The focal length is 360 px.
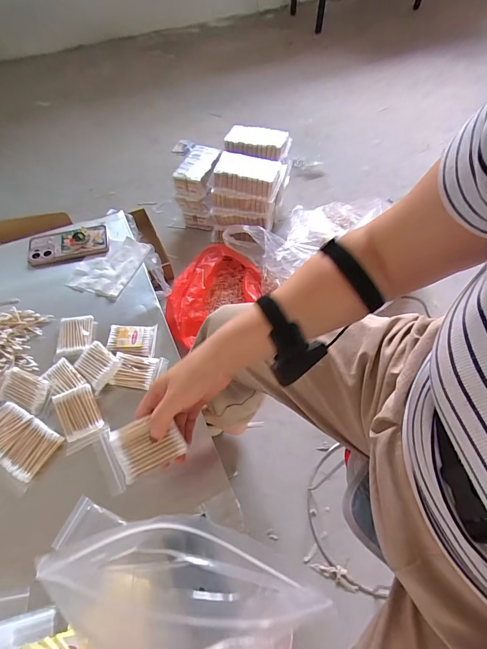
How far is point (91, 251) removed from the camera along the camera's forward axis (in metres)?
0.724

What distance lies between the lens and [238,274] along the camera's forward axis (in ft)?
3.986

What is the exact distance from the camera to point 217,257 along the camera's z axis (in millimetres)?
1155

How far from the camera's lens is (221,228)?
4.193 ft

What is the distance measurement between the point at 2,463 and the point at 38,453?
0.047m

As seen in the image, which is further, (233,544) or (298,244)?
(298,244)

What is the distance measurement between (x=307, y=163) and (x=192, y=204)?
54.0 centimetres

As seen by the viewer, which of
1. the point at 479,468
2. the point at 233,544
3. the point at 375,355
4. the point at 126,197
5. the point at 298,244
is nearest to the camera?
the point at 479,468

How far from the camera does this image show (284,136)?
4.165 feet

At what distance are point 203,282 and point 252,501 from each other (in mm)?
629

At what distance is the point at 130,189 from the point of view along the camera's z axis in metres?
1.506

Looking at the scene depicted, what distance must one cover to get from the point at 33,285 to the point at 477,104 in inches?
85.06

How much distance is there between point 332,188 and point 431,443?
1377mm

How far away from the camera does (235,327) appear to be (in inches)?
15.07

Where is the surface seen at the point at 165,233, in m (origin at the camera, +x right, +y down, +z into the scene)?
(-0.304, -0.354, 1.383)

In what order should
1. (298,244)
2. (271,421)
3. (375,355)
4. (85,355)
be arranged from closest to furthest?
(375,355) < (85,355) < (271,421) < (298,244)

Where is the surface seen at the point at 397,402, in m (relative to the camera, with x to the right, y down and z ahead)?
(0.180, 0.092, 0.417)

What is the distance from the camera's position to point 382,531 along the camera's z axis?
397 millimetres

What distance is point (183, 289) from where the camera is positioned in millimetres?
1135

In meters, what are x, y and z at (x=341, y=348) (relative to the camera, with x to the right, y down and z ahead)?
(0.134, 0.033, 0.491)

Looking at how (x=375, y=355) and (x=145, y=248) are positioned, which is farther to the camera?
(x=145, y=248)

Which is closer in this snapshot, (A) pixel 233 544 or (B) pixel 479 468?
(B) pixel 479 468

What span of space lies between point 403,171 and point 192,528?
1627 mm
